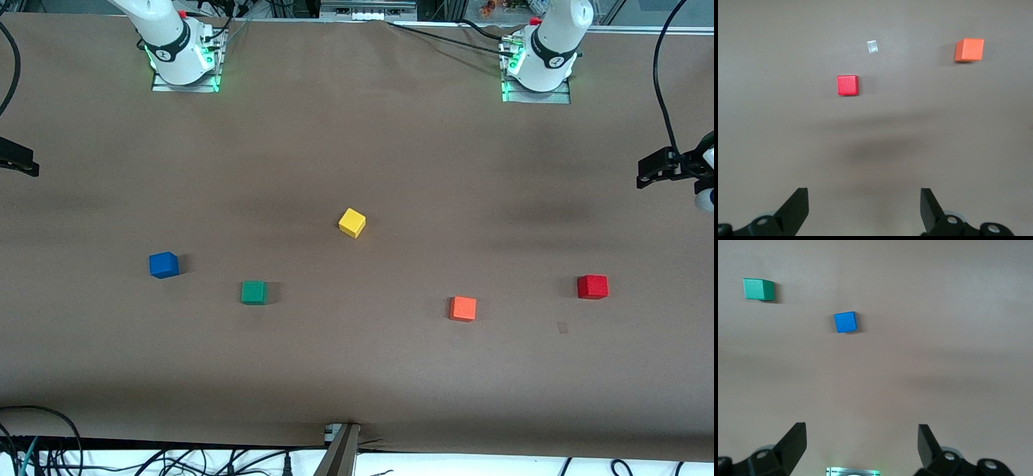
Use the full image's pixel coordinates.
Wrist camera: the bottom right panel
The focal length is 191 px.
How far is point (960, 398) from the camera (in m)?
0.61
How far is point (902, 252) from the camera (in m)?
0.49
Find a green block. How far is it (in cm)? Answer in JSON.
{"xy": [758, 288], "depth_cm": 46.4}
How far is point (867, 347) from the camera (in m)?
0.56
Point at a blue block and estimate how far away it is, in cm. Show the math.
Location: (846, 323)
Endpoints: (835, 324), (856, 320)
Size in pixels = sqrt((856 - 835)^2 + (324 - 320)^2) = 21 px
True size: about 5.6 cm
Distance from the camera = focal length * true size / size in pixels = 191 * 5.6 / 21 = 50.9 cm
